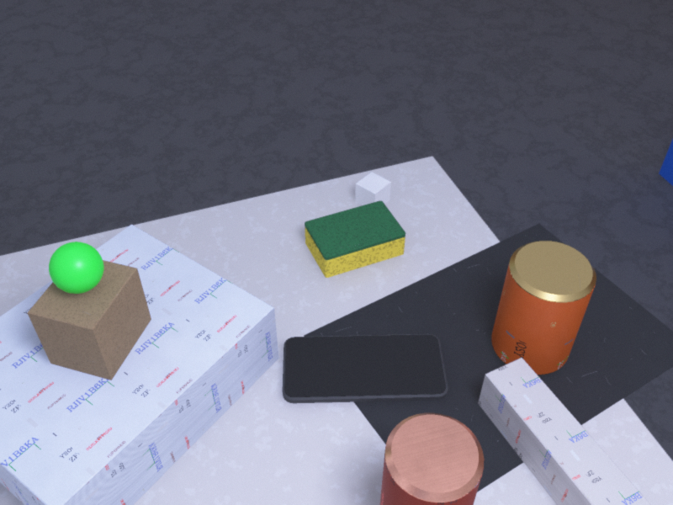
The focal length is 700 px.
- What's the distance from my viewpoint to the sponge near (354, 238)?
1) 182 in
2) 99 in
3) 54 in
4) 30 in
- 4)
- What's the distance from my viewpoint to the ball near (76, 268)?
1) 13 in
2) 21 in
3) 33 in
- 2)
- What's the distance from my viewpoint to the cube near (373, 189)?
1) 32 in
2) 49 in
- 1)
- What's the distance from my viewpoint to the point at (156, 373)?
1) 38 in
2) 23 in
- 2)
